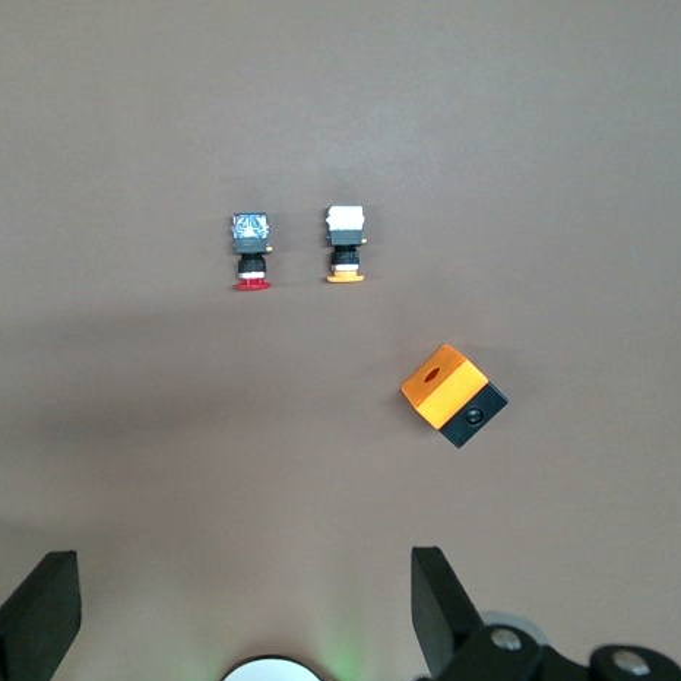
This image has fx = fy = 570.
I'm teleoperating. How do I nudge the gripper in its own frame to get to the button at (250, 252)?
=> 0.017 metres to the left, 0.114 metres up and 0.426 metres forward.
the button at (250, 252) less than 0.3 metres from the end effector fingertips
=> No.
